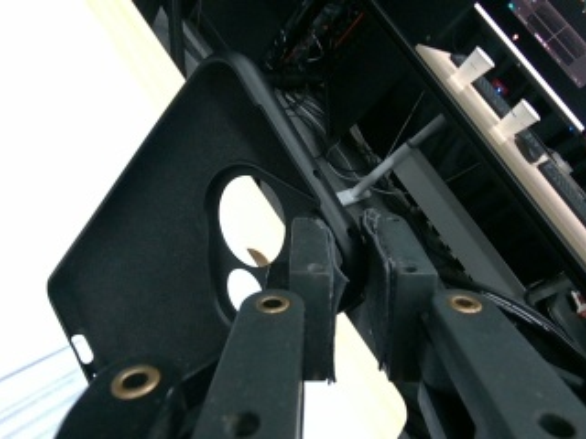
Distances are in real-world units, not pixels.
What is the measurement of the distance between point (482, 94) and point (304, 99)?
1024 millimetres

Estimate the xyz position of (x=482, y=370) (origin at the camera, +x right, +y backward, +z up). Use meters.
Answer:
(0.026, -0.054, -0.021)

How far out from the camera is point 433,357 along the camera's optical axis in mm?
71

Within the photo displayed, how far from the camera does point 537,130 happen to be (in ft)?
5.011

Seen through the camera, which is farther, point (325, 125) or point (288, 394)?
point (325, 125)

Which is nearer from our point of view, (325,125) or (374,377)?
(374,377)

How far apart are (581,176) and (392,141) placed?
0.792 meters

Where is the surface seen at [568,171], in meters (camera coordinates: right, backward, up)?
(0.979, -1.356, 0.173)

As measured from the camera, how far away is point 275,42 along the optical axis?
1659 millimetres

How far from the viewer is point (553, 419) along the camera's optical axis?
0.151 feet

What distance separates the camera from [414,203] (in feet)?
6.765

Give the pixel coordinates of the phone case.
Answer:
[202, 247]

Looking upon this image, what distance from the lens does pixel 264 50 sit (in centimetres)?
162.1

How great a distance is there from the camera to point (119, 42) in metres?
0.524

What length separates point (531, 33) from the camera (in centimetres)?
124.9

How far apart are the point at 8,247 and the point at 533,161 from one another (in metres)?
1.254

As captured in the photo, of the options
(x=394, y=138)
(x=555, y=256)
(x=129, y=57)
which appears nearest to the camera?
(x=129, y=57)

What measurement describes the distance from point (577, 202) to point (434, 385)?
1.384 meters
